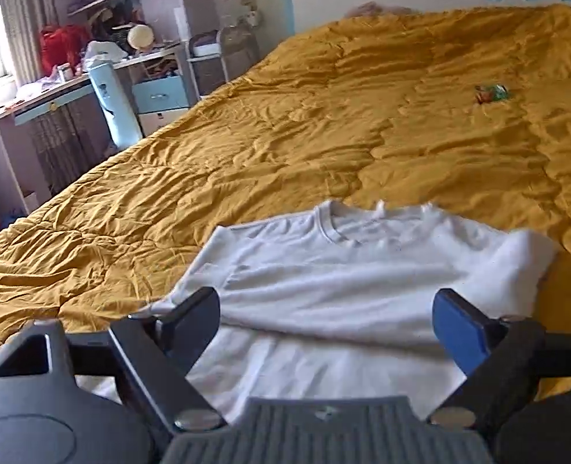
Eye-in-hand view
Give the depth of the spot at pixel (x=196, y=20) relative to the camera.
about 222.0 cm
Which of the spot at pixel (x=300, y=308) and the small green wrapper @ (x=493, y=93) is at the front, depth-wise?
the spot at pixel (x=300, y=308)
What's the distance from my viewpoint to the spot at pixel (x=289, y=71)?
about 166.9 cm
Give the depth of the spot at pixel (x=246, y=279) relative to the camera.
about 58.5 cm
The spot at pixel (x=283, y=264) vs the spot at pixel (x=158, y=98): is the first one farther from the camera?
no
Camera distance of the spot at pixel (x=568, y=100)?
about 94.9 cm
